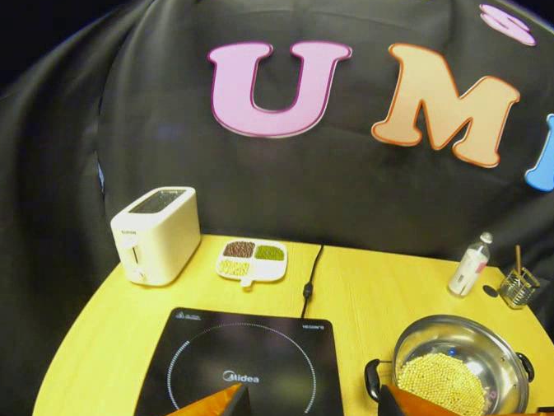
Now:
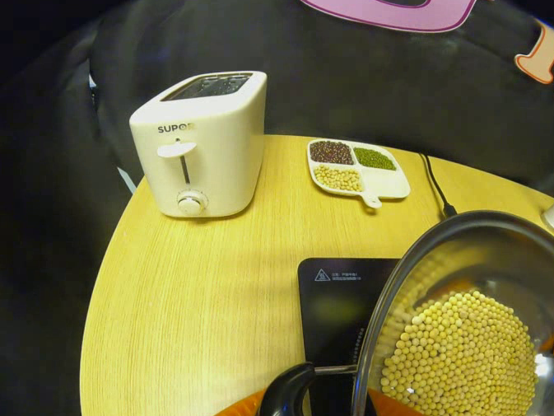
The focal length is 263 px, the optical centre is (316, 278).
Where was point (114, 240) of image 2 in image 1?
[97, 293]
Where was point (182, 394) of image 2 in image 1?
[102, 364]
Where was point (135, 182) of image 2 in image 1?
hidden
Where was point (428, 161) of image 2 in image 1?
[323, 250]
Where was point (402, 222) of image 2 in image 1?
[268, 296]
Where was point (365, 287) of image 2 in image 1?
[197, 324]
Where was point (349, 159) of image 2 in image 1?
[249, 254]
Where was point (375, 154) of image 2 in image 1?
[273, 249]
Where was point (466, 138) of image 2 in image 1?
[358, 225]
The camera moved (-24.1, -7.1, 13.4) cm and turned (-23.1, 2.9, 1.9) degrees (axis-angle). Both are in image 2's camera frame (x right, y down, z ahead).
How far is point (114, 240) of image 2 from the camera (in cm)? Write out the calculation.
Same point in image 1: (97, 293)
Lens distortion: too large to triangulate
Estimated depth: about 24.7 cm
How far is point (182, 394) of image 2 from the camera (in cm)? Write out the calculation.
Same point in image 1: (102, 364)
Lens distortion: too large to triangulate
Estimated depth: about 18.8 cm
